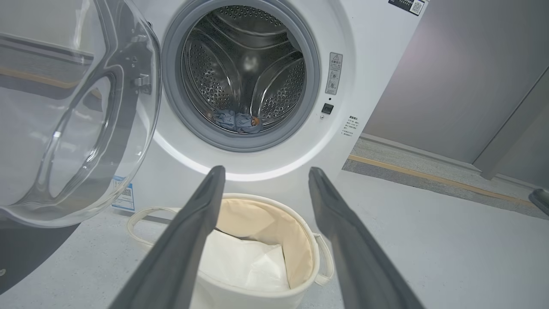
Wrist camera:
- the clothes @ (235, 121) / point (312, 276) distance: 413 mm.
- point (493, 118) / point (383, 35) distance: 1701 mm.
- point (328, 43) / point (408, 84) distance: 1196 mm.
